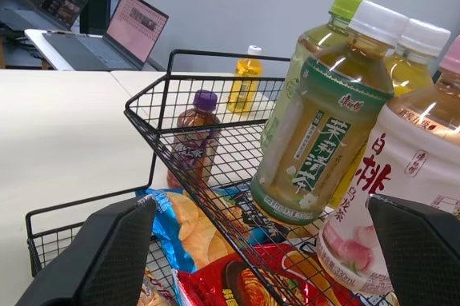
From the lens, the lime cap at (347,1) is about 0.239 meters away.
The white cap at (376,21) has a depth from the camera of 0.175 meters.
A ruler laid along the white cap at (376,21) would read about 0.029 meters.
